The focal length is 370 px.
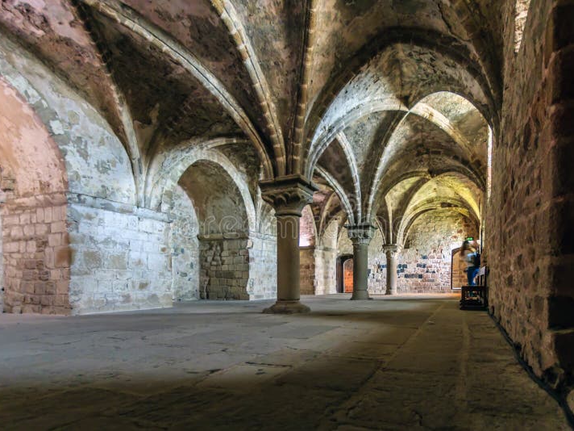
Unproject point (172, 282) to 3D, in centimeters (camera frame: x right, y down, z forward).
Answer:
(-276, 160, 895)

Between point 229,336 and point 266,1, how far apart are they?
15.6ft

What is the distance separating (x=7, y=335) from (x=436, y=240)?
1805 cm

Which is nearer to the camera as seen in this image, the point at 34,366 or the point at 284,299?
the point at 34,366

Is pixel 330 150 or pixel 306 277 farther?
pixel 306 277

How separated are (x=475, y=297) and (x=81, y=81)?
349 inches

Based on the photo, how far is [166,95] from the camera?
301 inches

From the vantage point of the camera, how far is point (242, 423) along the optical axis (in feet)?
5.02

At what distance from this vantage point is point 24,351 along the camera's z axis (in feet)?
10.6

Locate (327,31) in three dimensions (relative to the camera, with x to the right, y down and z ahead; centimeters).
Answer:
(66, -298, 592)

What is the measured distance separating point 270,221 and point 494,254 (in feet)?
28.7

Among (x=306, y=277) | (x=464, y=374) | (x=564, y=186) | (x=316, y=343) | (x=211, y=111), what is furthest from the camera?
(x=306, y=277)

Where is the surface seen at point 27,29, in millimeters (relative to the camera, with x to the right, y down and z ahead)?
(-4131, -2957, 5995)

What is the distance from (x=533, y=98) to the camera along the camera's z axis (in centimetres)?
209

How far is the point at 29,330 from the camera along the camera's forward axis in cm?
467

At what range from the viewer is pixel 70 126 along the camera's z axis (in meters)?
6.85

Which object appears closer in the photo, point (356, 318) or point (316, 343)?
point (316, 343)

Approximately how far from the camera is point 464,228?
18022 mm

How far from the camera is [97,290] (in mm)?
7122

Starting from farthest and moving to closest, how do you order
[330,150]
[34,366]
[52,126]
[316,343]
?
[330,150]
[52,126]
[316,343]
[34,366]

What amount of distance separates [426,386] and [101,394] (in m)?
1.72

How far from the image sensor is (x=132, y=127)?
7.86 metres

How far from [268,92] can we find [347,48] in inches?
61.5
